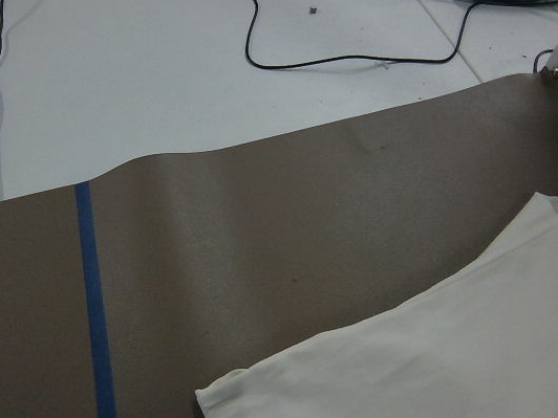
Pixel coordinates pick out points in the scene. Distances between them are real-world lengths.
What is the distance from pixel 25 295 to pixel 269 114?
1.011 ft

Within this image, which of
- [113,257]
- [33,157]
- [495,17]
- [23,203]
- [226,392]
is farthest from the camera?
[495,17]

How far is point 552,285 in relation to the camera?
0.30 metres

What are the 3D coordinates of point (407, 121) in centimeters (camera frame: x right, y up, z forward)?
(9.7, 6.7, 37.3)

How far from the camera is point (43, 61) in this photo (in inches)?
22.37

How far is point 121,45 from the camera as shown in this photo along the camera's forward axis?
0.58 m

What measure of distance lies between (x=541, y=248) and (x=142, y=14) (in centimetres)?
53.0

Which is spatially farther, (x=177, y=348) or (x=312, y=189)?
(x=312, y=189)

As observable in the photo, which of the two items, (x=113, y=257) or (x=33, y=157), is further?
(x=33, y=157)

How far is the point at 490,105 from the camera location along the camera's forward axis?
38.1 centimetres

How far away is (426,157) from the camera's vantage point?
0.35 metres

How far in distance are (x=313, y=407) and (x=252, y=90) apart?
369 mm

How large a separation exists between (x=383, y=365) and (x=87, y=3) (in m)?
0.59

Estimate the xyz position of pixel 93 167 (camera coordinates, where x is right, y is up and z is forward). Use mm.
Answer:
(-184, 42, 480)

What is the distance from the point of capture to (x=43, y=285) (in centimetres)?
29.9

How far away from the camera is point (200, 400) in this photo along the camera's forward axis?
260 mm

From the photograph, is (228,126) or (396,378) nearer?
(396,378)

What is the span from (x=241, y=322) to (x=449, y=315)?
0.12 metres

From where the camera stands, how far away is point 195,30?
597mm

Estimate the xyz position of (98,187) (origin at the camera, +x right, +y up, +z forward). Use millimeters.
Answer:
(-127, 16, 340)

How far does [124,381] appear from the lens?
26.8cm

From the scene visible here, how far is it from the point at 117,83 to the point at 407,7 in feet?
1.20

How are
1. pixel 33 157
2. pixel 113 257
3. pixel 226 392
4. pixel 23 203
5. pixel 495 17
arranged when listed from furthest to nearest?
pixel 495 17
pixel 33 157
pixel 23 203
pixel 113 257
pixel 226 392
